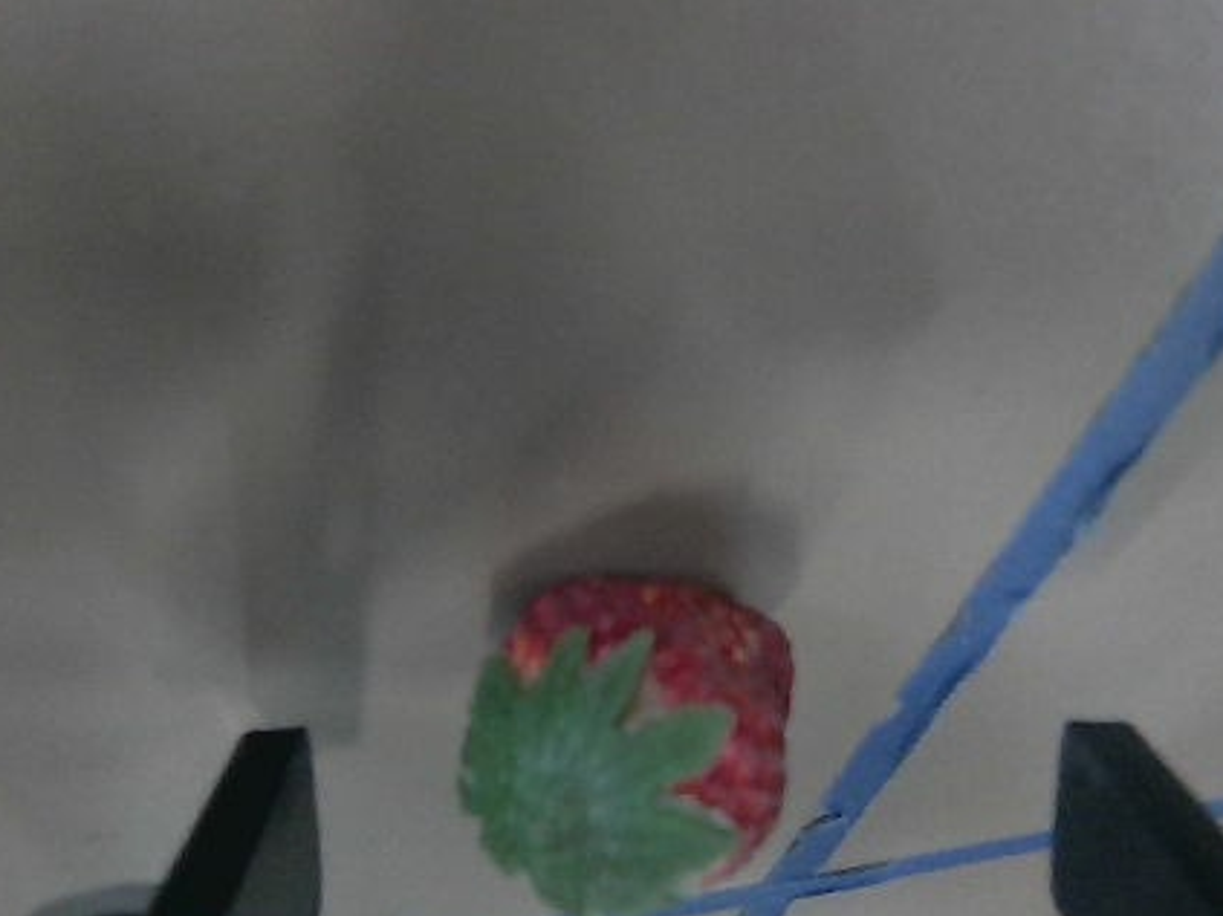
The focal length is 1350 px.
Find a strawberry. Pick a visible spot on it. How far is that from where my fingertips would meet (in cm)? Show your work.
Where the fingertips would meet: at (683, 760), depth: about 15.9 cm
Strawberry: at (631, 709), depth: about 12.1 cm
Forward = object depth - fingertip depth = 12.1 - 15.9 = -3.8 cm
Right of the fingertips: about -0.7 cm
Down from the fingertips: about -1.4 cm
Total distance = sqrt(forward^2 + right^2 + down^2) = sqrt((-3.8)^2 + (-0.7)^2 + (-1.4)^2) = 4.1 cm
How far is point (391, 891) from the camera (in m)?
0.191
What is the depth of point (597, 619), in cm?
12.9
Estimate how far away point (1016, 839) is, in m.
0.241
